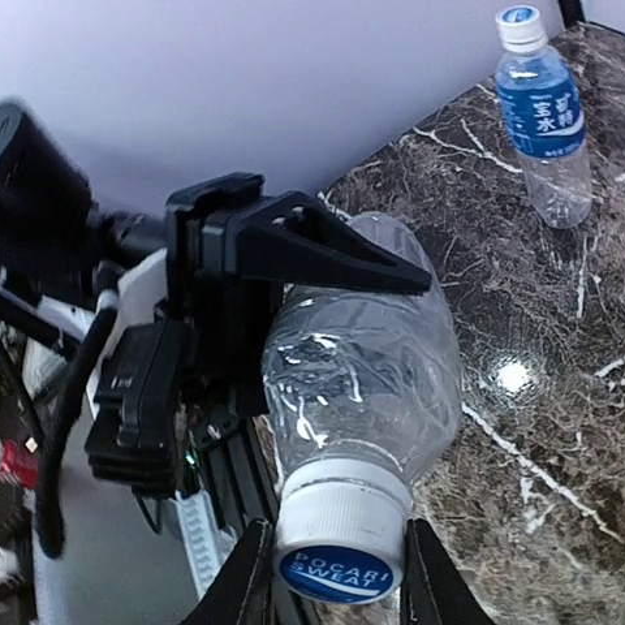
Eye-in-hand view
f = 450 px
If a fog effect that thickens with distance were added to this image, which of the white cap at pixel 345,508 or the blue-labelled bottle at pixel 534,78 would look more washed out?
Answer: The blue-labelled bottle.
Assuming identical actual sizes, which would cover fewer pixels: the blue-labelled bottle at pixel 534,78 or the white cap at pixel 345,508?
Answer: The blue-labelled bottle.
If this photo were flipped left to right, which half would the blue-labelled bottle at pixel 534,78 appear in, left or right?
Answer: Left.
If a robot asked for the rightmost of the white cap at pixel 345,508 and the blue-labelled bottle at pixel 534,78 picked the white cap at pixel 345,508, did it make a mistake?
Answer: Yes.
